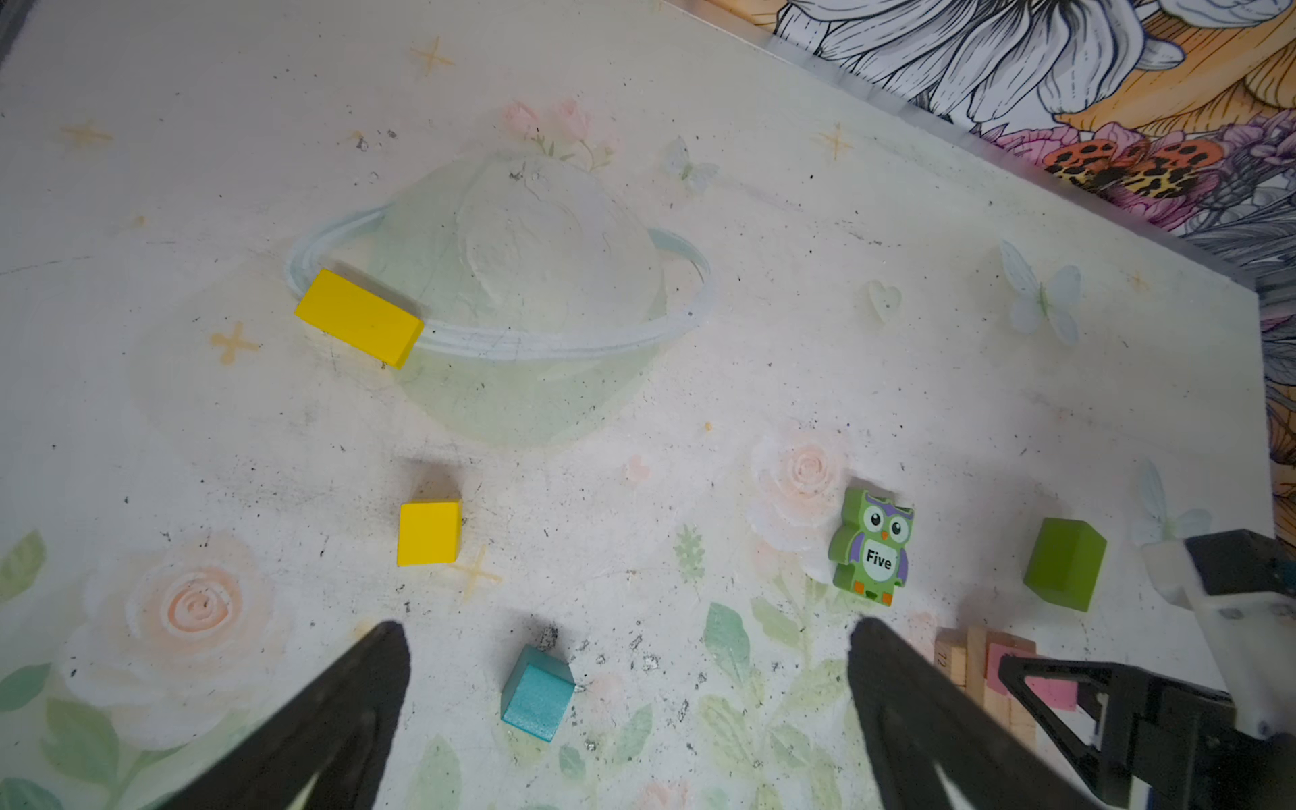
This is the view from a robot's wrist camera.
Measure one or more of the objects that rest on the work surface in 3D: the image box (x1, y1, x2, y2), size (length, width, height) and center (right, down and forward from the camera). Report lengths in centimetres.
teal block: [501, 645, 574, 742]; [3.3, 3.2, 3.1]; [-6.4, 15.1, 26.7] cm

